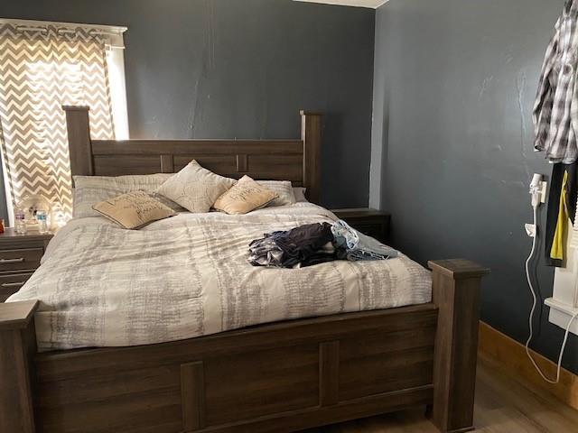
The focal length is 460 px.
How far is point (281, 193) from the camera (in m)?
3.72
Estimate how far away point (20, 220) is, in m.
3.44
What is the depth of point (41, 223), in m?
3.44
